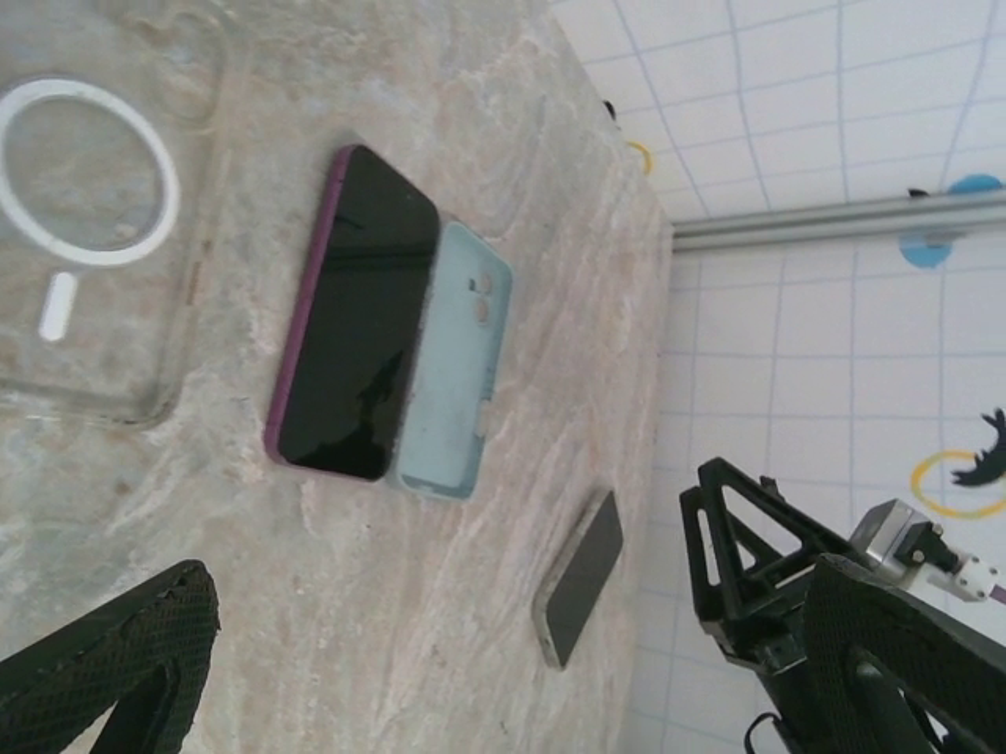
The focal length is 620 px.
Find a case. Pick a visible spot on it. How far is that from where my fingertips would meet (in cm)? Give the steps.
Where the fingertips would meet: at (509, 592), depth ~ 9.6 cm
Case: at (458, 362), depth ~ 35.8 cm
Ahead = object depth - fingertip depth = 35.8 - 9.6 = 26.2 cm
Right of the fingertips ~ -2.6 cm
Down from the fingertips ~ -4.3 cm
Distance = sqrt(ahead**2 + right**2 + down**2) = sqrt(26.2**2 + (-2.6)**2 + (-4.3)**2) = 26.7 cm
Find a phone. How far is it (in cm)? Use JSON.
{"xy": [354, 314], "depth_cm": 27.7}
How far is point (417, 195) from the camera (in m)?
0.308
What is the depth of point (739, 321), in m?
0.753
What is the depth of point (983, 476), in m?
0.600
